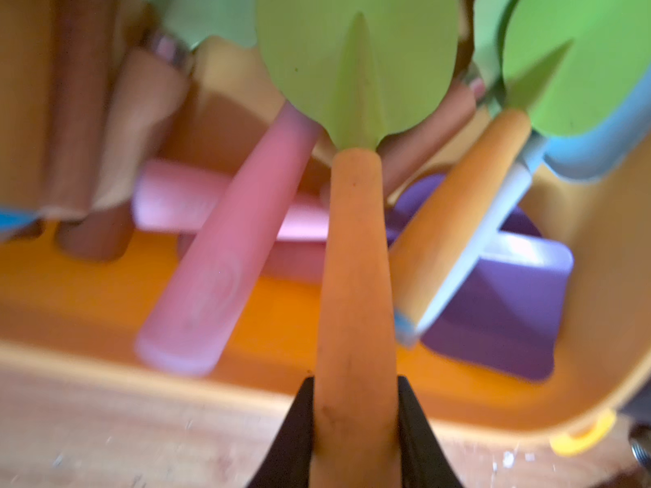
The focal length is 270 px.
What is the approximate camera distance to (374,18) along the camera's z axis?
9.3 cm

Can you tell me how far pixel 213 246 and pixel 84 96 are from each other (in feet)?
0.194

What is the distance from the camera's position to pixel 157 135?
0.114 m

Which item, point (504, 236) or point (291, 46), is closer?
point (291, 46)

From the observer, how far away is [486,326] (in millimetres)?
149

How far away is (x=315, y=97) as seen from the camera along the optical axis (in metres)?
0.101

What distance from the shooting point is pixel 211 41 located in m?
0.122

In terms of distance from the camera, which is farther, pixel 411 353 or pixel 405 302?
pixel 411 353

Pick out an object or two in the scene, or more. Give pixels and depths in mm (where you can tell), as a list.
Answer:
- green shovel [355, 253]
- yellow storage box [635, 262]: 118 mm

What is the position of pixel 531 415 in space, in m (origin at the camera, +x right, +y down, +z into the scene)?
(0.101, 0.079, 0.126)

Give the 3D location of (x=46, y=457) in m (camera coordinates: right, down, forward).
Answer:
(-0.182, 0.131, 0.205)

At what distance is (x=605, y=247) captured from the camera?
0.130 metres

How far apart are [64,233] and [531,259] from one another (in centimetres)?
21.1

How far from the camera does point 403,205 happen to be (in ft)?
0.470

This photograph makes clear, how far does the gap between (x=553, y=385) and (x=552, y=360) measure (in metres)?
0.012

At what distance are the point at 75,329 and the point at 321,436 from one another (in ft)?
0.284

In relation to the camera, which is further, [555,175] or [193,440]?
[193,440]

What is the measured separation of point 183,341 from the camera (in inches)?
3.40
